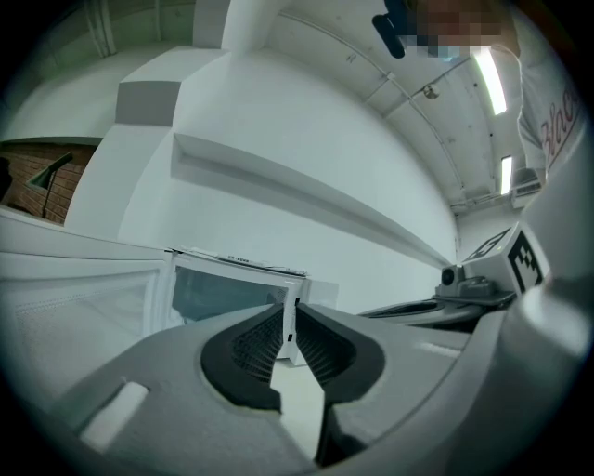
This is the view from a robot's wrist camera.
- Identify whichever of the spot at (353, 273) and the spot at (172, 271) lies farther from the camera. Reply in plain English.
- Comparing how far the spot at (353, 273) and the spot at (172, 271) are from the camera, the farther is the spot at (353, 273).
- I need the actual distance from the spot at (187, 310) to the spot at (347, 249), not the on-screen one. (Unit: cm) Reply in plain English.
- The segment joining the spot at (187, 310) and the spot at (347, 249) has a length of 91.7 centimetres.
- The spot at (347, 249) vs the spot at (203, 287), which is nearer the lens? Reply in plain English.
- Looking at the spot at (347, 249) and the spot at (203, 287), the camera sits closer to the spot at (203, 287).
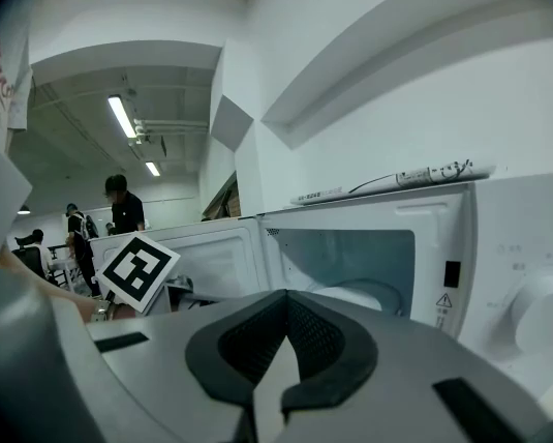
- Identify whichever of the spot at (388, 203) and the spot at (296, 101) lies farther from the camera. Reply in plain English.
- Comparing how far the spot at (388, 203) and the spot at (296, 101) are from the camera, the farther is the spot at (296, 101).
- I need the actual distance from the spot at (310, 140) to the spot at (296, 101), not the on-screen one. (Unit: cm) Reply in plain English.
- The segment joining the spot at (310, 140) and the spot at (296, 101) has a length of 18.2 centimetres.
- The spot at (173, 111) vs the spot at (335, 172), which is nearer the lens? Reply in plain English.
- Looking at the spot at (173, 111) and the spot at (335, 172), the camera sits closer to the spot at (335, 172).
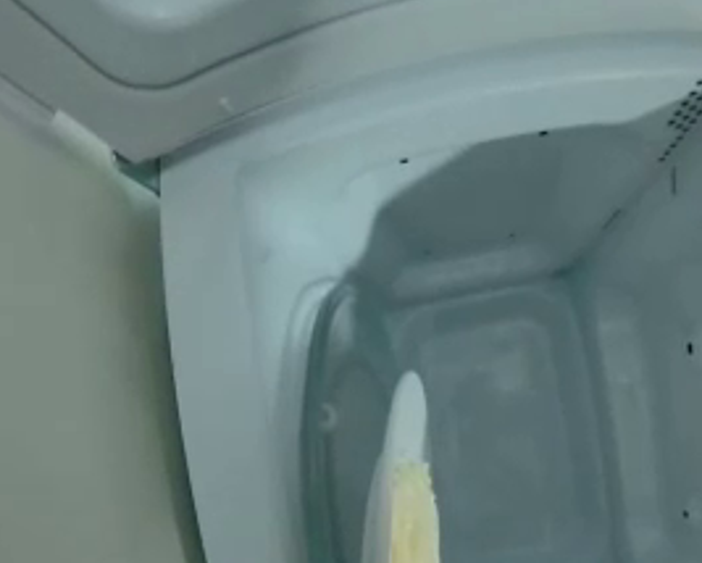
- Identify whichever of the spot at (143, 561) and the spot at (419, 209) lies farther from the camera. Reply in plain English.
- Comparing how far the spot at (143, 561) and the spot at (419, 209) are from the camera, the farther is the spot at (419, 209).
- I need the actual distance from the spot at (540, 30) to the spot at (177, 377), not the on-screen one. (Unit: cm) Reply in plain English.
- The segment joining the spot at (540, 30) and the spot at (177, 377) has a length of 15.1 centimetres.
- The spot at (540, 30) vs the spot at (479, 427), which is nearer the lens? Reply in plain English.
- Looking at the spot at (540, 30) and the spot at (479, 427), the camera sits closer to the spot at (540, 30).
